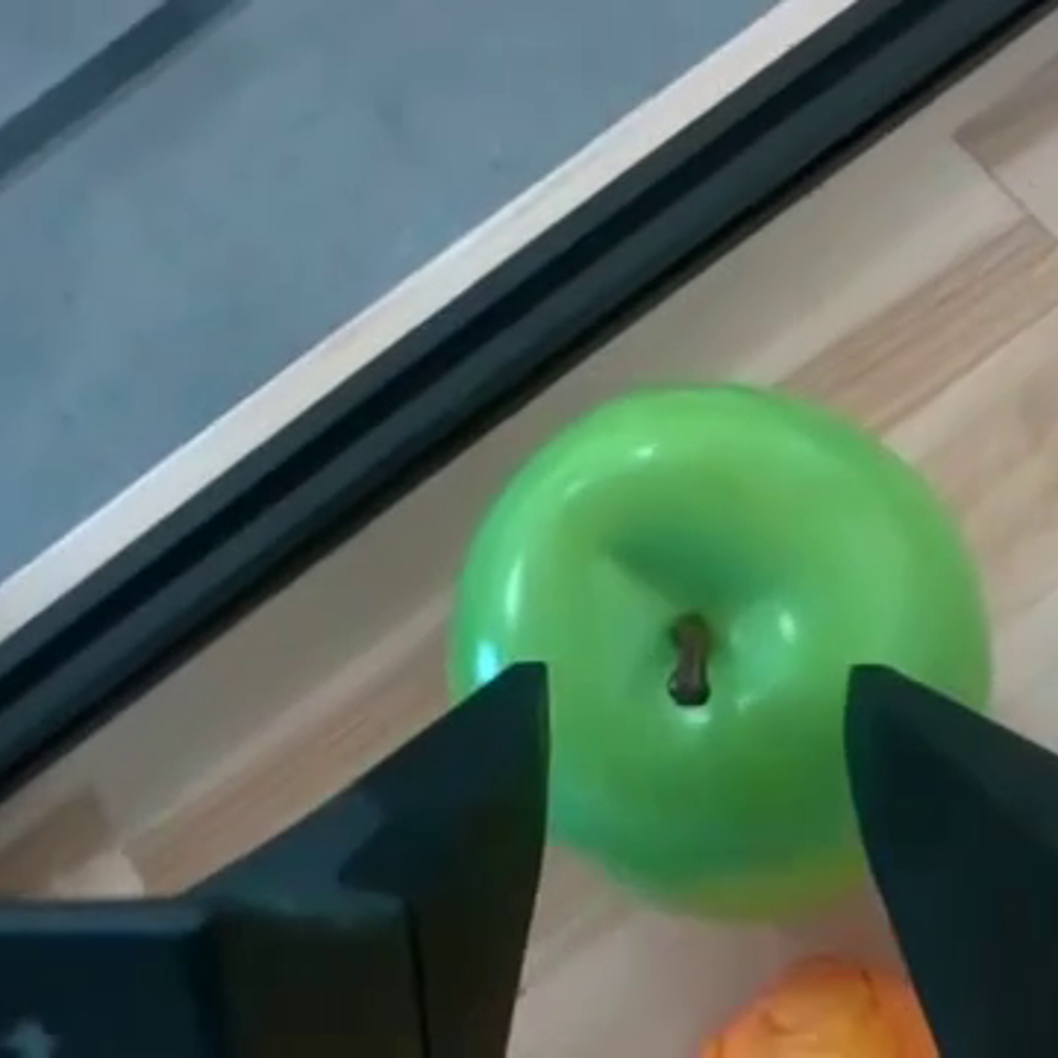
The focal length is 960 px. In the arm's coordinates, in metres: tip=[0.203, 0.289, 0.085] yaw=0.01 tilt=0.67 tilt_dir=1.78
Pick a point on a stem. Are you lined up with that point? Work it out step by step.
Stem: at (686, 686)
Spot straight below the gripper: (707, 715)
Offset right in the image ≈ -0.003 m
Offset up in the image ≈ 0.003 m
Image right, in the arm's axes = (cos(yaw), sin(yaw)) = (cos(0.01), sin(0.01)) = (1.000, 0.010)
Image up, in the arm's axes = (-sin(yaw), cos(yaw)) = (-0.010, 1.000)
Move = offset right * image right + offset up * image up = -0.003 * (1.000, 0.010) + 0.003 * (-0.010, 1.000) = (-0.003, 0.003) m
Goal = tip + move = (0.203, 0.289) + (-0.003, 0.003) = (0.200, 0.292) m
Distance to move = sqrt((-0.003)^2 + 0.003^2) = 0.004 m
Lined up (within 0.02 m)? 0.004 < 0.02, so yes
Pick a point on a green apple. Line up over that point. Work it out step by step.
Green apple: at (718, 548)
Spot straight below the gripper: (707, 715)
Offset right in the image ≈ 0.002 m
Offset up in the image ≈ 0.021 m
Image right, in the arm's axes = (cos(yaw), sin(yaw)) = (cos(0.01), sin(0.01)) = (1.000, 0.010)
Image up, in the arm's axes = (-sin(yaw), cos(yaw)) = (-0.010, 1.000)
Move = offset right * image right + offset up * image up = 0.002 * (1.000, 0.010) + 0.021 * (-0.010, 1.000) = (0.002, 0.021) m
Goal = tip + move = (0.203, 0.289) + (0.002, 0.021) = (0.205, 0.310) m
Distance to move = sqrt(0.002^2 + 0.021^2) = 0.021 m
Lined up before the move (within 0.02 m)? 0.021 >= 0.02, so no
